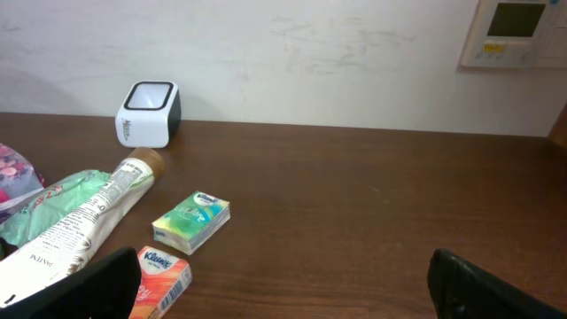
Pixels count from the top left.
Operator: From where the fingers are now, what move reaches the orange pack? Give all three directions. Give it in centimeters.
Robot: Along the gripper's own axes, the orange pack is offset from the fingertips by 10.9 cm to the left, 13.2 cm down and 11.8 cm forward.
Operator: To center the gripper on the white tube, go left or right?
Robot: To line up with the white tube, the gripper must shift left.
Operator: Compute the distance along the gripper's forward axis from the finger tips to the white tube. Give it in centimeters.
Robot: Looking down the gripper's axis, the fingertips are behind the white tube by 15.9 cm.
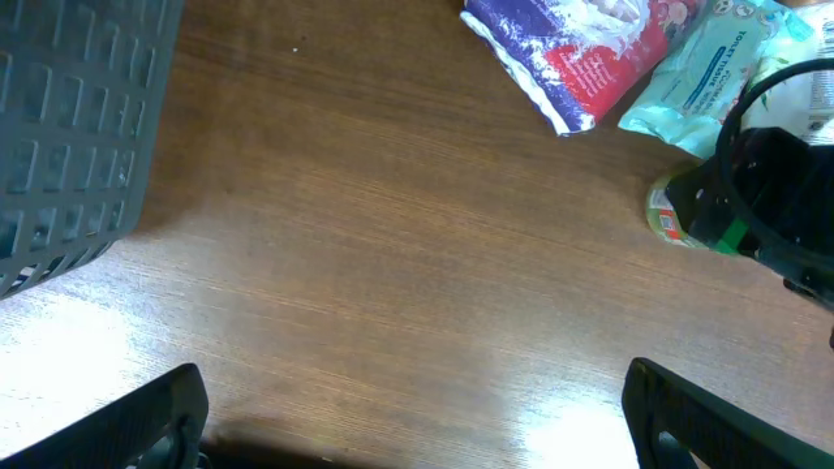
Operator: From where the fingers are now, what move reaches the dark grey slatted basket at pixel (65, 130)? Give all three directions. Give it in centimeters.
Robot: Along the gripper's own axes, the dark grey slatted basket at pixel (65, 130) is offset from the fingertips by 19.4 cm to the left, 2.2 cm up and 16.2 cm forward.
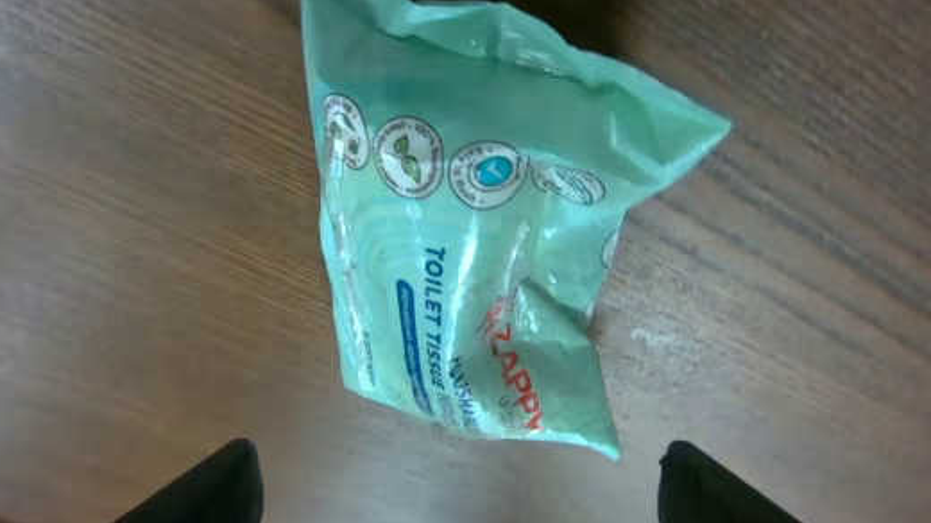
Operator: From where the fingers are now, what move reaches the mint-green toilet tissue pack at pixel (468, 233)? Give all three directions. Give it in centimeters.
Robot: Along the gripper's own axes, the mint-green toilet tissue pack is offset from the fingertips by 0.3 cm to the right, 3.0 cm up and 2.9 cm forward.
